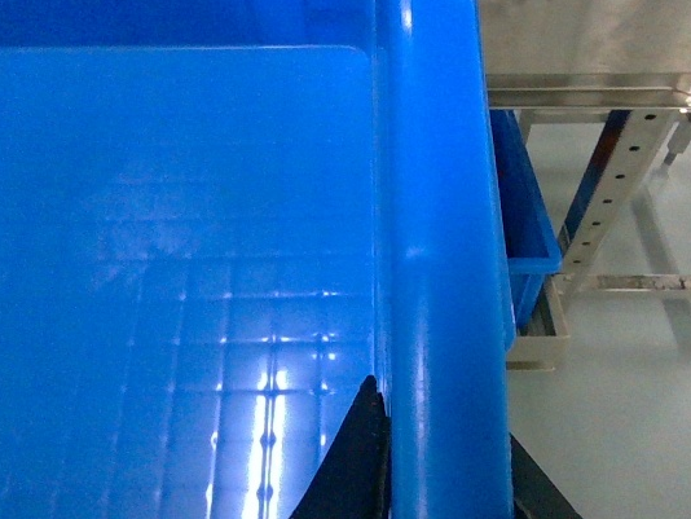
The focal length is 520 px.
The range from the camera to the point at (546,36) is 402 millimetres.
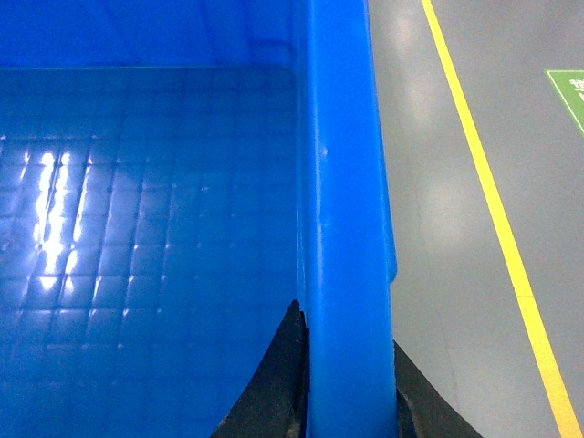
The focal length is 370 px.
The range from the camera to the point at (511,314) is 1147 millimetres.
